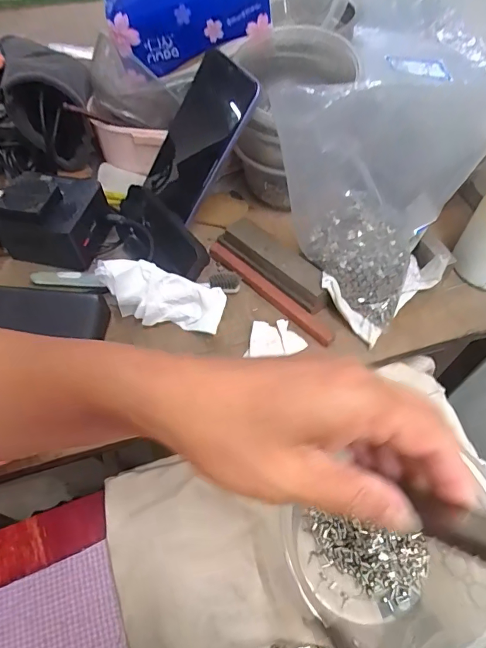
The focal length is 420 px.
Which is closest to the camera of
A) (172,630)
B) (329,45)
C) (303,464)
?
(303,464)

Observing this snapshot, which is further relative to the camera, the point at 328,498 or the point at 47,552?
the point at 47,552

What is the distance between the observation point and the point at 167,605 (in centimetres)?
26.2

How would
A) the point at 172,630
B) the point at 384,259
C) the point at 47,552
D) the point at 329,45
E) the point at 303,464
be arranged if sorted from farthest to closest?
1. the point at 329,45
2. the point at 384,259
3. the point at 47,552
4. the point at 172,630
5. the point at 303,464

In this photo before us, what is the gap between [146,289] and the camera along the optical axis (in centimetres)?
34.5

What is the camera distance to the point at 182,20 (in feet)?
1.314

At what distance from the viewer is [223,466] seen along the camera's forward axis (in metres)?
0.148

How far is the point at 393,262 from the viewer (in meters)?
0.352

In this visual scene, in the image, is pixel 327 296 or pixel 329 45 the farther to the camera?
pixel 329 45

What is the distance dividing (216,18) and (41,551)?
463 mm

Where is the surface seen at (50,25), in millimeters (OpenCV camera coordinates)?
(-311, -476, 761)

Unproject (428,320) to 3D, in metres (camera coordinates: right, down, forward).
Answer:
(0.171, 0.000, 0.376)

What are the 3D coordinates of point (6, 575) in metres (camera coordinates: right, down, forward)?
(-0.168, 0.181, 0.287)

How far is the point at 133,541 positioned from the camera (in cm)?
28.8

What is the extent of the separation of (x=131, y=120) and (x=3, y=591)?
0.411 m

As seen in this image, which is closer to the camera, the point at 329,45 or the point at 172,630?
the point at 172,630

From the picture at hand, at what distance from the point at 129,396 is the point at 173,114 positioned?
345 millimetres

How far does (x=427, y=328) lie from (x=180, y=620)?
305mm

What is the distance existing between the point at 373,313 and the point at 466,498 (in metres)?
0.224

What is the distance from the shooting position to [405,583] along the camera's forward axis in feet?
0.903

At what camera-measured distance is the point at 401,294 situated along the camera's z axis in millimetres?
384

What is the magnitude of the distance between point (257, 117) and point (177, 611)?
0.374m

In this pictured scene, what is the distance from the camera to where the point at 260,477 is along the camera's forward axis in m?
0.146
